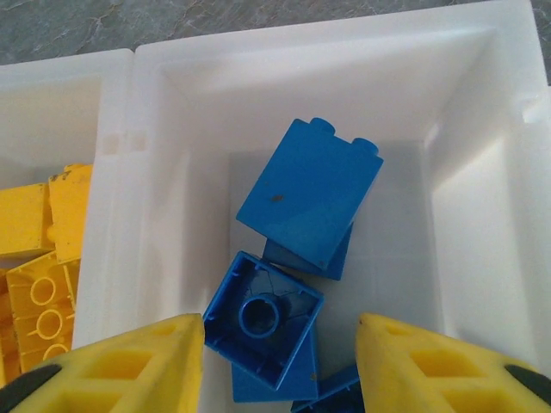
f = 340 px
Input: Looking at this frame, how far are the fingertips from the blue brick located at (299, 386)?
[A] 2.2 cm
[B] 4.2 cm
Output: B
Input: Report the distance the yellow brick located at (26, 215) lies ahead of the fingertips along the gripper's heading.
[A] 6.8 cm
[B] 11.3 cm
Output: A
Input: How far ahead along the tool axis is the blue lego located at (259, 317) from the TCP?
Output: 1.5 cm
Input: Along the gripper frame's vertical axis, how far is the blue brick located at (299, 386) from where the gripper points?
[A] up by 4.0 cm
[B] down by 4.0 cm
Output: B
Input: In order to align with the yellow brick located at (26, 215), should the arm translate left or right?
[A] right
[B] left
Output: B
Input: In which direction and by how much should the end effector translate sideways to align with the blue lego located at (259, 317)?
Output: Left by 0.7 cm
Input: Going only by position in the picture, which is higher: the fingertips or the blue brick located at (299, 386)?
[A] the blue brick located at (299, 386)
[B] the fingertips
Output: B
